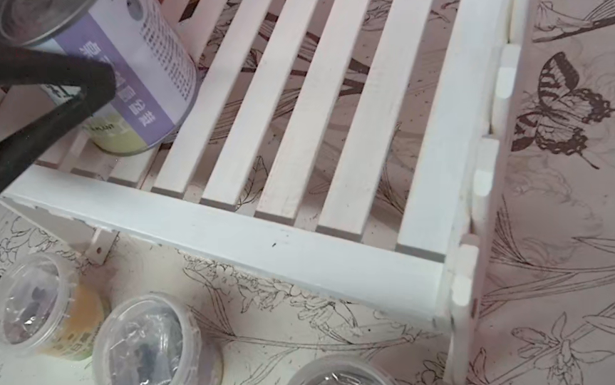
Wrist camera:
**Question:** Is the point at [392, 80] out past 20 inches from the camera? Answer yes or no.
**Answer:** no

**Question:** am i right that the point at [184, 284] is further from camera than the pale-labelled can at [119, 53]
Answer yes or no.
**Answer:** yes

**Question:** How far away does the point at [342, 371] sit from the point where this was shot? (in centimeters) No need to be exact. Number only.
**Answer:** 25

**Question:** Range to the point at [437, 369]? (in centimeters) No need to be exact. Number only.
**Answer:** 30

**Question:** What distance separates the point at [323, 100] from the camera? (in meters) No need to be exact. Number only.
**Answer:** 0.24

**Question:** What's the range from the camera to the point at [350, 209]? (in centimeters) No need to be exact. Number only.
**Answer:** 21

